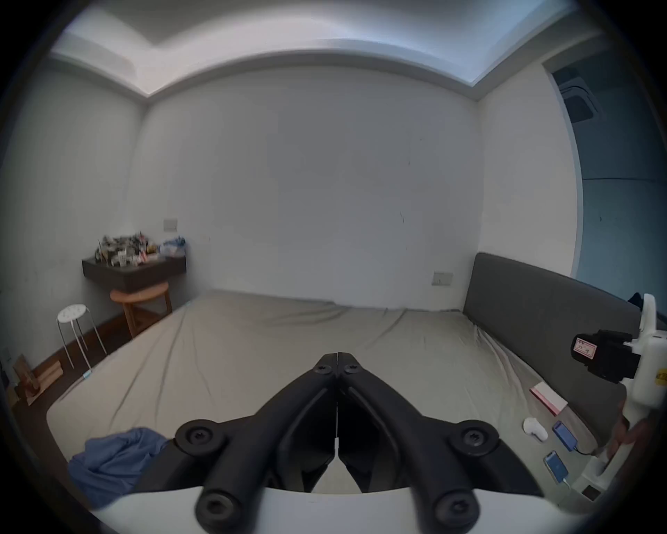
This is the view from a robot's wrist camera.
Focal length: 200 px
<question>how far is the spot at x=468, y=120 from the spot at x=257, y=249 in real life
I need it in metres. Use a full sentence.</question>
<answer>Going straight from the spot at x=257, y=249 to the spot at x=468, y=120 covers 2.00 m.</answer>
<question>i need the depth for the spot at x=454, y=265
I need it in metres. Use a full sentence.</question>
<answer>From the lens, the spot at x=454, y=265 is about 1.32 m away.</answer>
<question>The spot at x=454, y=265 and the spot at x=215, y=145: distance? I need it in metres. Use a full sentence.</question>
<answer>The 3D distance between the spot at x=454, y=265 and the spot at x=215, y=145 comes to 2.08 m.</answer>
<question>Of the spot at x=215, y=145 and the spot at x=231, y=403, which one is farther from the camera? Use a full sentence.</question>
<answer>Of the spot at x=231, y=403 and the spot at x=215, y=145, the more remote from the camera is the spot at x=215, y=145.</answer>
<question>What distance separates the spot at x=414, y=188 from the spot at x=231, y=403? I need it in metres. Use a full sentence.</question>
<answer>The spot at x=414, y=188 and the spot at x=231, y=403 are 1.51 m apart.</answer>
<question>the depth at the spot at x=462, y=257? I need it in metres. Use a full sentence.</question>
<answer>Judging by eye, the spot at x=462, y=257 is 1.31 m from the camera.</answer>
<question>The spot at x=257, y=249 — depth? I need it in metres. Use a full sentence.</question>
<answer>The scene depth at the spot at x=257, y=249 is 1.35 m.</answer>
